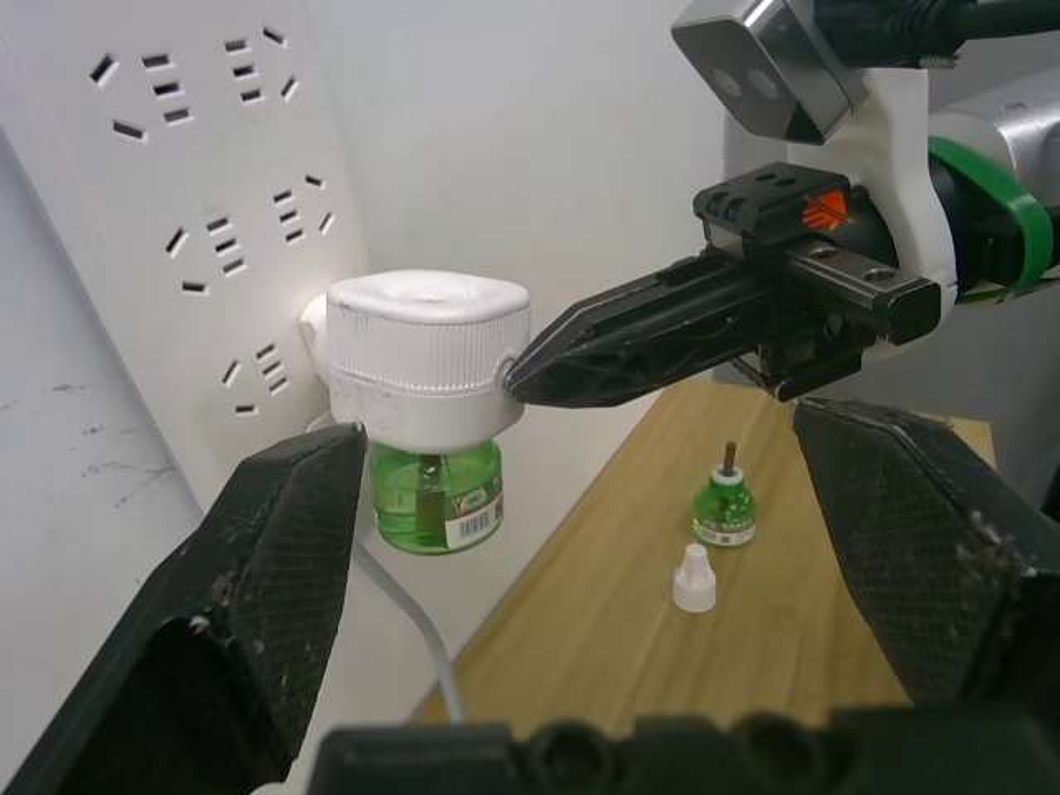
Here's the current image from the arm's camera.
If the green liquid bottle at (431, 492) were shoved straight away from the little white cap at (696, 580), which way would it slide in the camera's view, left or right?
Left
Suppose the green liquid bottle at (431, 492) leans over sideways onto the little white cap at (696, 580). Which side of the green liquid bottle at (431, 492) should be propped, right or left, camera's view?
Right
